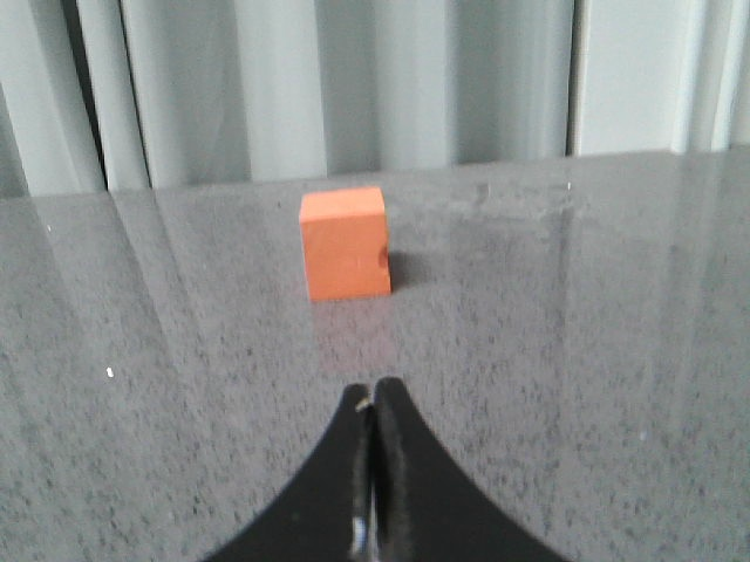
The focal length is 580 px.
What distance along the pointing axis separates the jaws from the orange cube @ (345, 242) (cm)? Approximately 28.0 centimetres.
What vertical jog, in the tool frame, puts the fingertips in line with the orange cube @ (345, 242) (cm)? Down 5.3 centimetres.
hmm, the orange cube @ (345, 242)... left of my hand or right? Left.
